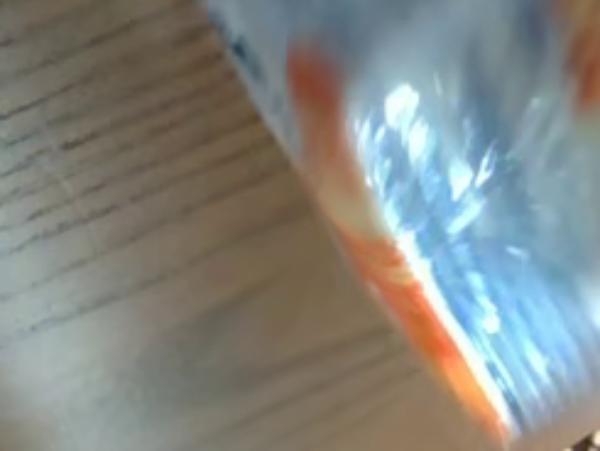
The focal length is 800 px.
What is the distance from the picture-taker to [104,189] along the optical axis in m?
0.128

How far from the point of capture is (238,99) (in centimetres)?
13.2

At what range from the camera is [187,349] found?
174 mm

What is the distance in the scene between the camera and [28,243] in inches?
4.98

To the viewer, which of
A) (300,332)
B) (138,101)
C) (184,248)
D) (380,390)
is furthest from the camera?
(380,390)

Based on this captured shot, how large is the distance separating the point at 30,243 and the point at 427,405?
182mm

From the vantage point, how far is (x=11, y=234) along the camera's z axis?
4.84 inches

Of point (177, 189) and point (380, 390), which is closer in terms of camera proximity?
point (177, 189)

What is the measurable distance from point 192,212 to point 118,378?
45mm

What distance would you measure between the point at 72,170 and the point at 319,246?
69 millimetres

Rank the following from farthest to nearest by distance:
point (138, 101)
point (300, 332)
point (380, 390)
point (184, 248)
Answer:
point (380, 390) → point (300, 332) → point (184, 248) → point (138, 101)

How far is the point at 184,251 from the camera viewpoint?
0.151 m

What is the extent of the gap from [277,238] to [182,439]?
0.065 meters

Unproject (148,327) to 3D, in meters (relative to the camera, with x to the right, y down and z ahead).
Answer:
(-0.031, 0.020, 0.160)

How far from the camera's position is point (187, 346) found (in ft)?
0.568

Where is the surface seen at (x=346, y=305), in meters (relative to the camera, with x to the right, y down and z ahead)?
(0.011, 0.019, 0.201)

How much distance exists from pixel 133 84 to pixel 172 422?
3.98 inches

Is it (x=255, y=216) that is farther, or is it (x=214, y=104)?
(x=255, y=216)

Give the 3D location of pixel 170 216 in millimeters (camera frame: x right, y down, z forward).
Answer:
(-24, -2, 142)

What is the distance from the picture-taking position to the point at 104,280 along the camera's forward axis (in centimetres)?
14.3

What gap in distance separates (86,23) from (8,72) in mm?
13

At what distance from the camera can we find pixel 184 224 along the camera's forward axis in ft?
0.477
